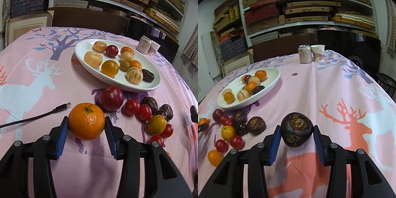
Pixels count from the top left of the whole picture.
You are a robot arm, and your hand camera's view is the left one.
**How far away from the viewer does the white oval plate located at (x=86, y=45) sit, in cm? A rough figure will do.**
Approx. 28 cm.

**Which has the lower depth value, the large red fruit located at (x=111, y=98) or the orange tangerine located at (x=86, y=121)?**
The orange tangerine.

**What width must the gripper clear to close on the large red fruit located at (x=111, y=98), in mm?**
Approx. 40 mm.

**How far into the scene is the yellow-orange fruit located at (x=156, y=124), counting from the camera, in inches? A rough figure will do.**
Approx. 5 in.

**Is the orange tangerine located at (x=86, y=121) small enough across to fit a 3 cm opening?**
Nope.

